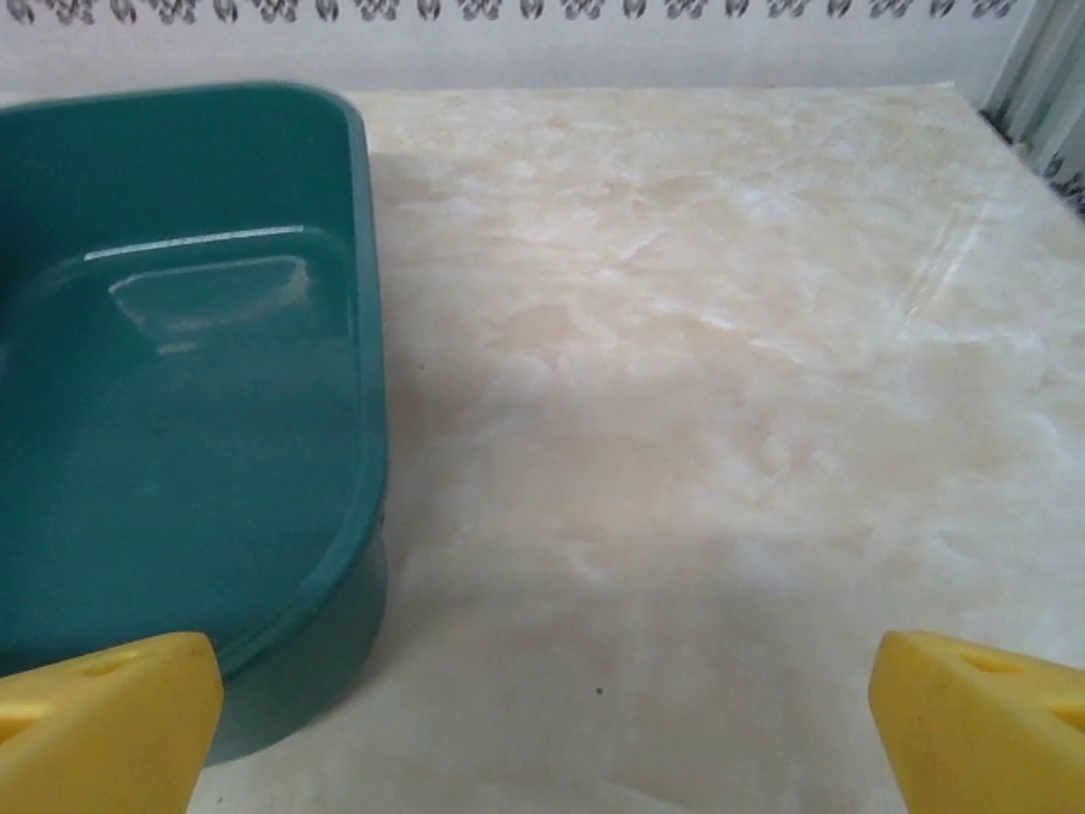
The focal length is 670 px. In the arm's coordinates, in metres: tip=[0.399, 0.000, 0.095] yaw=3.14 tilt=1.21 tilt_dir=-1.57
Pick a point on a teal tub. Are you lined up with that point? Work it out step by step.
Teal tub: pixel (170, 390)
Where the gripper would land if it went straight down: (553, 811)
Gap right in the image ≈ -0.135 m
Gap up in the image ≈ 0.133 m
Image right, in the arm's axes = (cos(yaw), sin(yaw)) = (cos(3.14), sin(3.14)) = (-1.000, 0.002)
Image up, in the arm's axes = (-sin(yaw), cos(yaw)) = (-0.002, -1.000)
Move = gap right × image right + gap up × image up = -0.135 × (-1.000, 0.002) + 0.133 × (-0.002, -1.000) = (0.135, -0.133) m
New position = tip + move = (0.399, 0.000) + (0.135, -0.133) = (0.534, -0.133) m
Length of the move = √(0.135² + (-0.133)²) = 0.190 m
Lined up (within 0.02 m)? 0.190 ≥ 0.02, so no
